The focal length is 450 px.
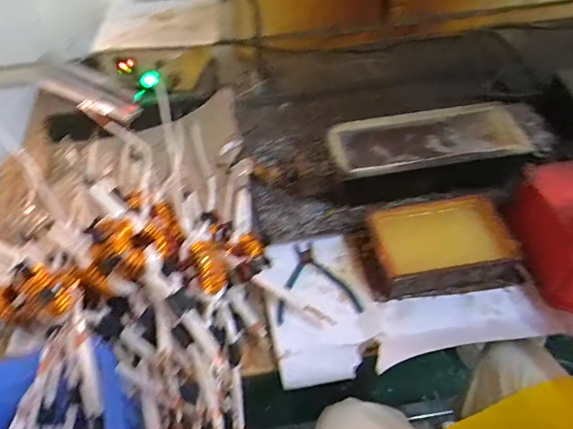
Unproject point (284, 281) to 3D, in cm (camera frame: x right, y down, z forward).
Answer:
(-0.3, 10.3, 69.6)

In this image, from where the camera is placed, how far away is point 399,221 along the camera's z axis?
0.75 meters

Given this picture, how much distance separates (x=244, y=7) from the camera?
110.3 cm

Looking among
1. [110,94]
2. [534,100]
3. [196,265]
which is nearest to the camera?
[196,265]

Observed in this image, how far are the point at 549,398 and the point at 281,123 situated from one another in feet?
2.37

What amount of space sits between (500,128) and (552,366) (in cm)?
40.9

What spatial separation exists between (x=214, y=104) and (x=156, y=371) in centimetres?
52.3

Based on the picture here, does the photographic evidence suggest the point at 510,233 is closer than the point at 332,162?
Yes

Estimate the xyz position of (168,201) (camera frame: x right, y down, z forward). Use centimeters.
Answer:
(-18.4, -2.0, 71.1)

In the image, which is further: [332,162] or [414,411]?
[414,411]

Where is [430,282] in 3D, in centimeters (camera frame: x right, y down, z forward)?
(22.1, 10.4, 69.7)

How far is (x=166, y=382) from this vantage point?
58.1 cm

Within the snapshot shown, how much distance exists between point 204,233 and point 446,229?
0.38 meters

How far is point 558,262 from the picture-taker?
641 mm

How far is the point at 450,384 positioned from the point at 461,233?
2.973ft

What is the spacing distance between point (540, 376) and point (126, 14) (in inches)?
42.23

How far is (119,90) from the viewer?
0.96 meters

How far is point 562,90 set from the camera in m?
1.06

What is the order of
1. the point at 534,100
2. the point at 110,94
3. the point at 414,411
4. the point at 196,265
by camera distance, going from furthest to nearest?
the point at 414,411 > the point at 534,100 > the point at 110,94 > the point at 196,265

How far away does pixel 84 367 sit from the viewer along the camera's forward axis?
51.7cm

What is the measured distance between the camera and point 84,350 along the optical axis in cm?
51.6

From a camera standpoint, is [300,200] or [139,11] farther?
[139,11]

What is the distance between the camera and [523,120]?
825 mm
